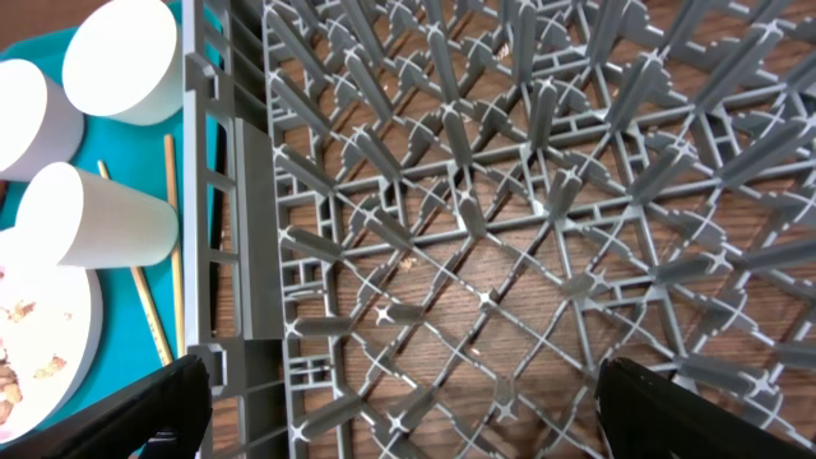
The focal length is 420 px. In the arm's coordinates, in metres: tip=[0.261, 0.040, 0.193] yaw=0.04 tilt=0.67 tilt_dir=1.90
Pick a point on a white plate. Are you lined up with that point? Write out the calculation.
White plate: at (64, 291)
Going straight down, the gripper lands at: (467, 339)
Gap right in the picture ≈ -0.355 m
Gap up in the picture ≈ 0.034 m
Picture right, in the arm's axes = (cos(yaw), sin(yaw)) = (cos(0.04), sin(0.04)) = (0.999, 0.040)
Picture up, in the arm's axes = (-sin(yaw), cos(yaw)) = (-0.040, 0.999)
Move = gap right * picture right + gap up * picture up = -0.355 * (0.999, 0.040) + 0.034 * (-0.040, 0.999) = (-0.356, 0.020) m
New position = tip + move = (0.261, 0.040) + (-0.356, 0.020) = (-0.095, 0.060) m
Distance to move = sqrt((-0.356)^2 + 0.020^2) = 0.357 m
Lined up (within 0.02 m)? 0.357 >= 0.02, so no
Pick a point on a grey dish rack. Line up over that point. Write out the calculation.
Grey dish rack: at (706, 142)
Going straight down, the gripper lands at: (467, 339)
Gap right in the picture ≈ 0.157 m
Gap up in the picture ≈ 0.126 m
Picture right, in the arm's axes = (cos(yaw), sin(yaw)) = (cos(0.04), sin(0.04)) = (0.999, 0.040)
Picture up, in the arm's axes = (-sin(yaw), cos(yaw)) = (-0.040, 0.999)
Move = gap right * picture right + gap up * picture up = 0.157 * (0.999, 0.040) + 0.126 * (-0.040, 0.999) = (0.152, 0.132) m
New position = tip + move = (0.261, 0.040) + (0.152, 0.132) = (0.413, 0.172) m
Distance to move = sqrt(0.152^2 + 0.132^2) = 0.201 m
Lined up already (within 0.02 m)? 0.201 >= 0.02, so no
